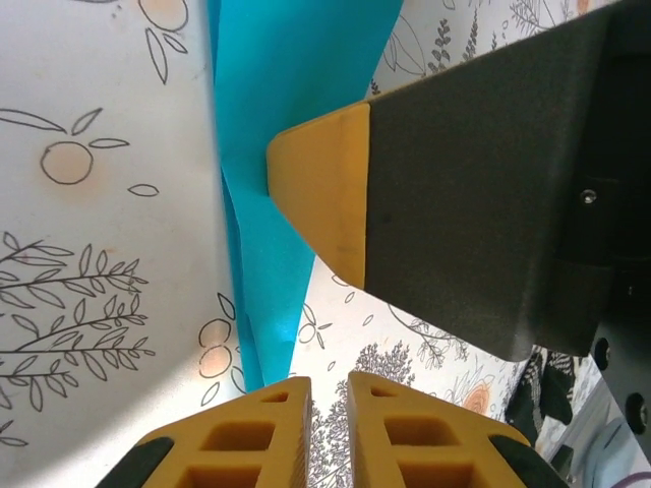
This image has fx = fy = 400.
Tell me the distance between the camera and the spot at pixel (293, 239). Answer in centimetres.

roughly 11.2 cm

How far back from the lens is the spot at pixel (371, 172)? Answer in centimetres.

roughly 7.1 cm

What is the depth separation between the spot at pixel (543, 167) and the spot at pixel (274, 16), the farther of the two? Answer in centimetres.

roughly 3.4 cm

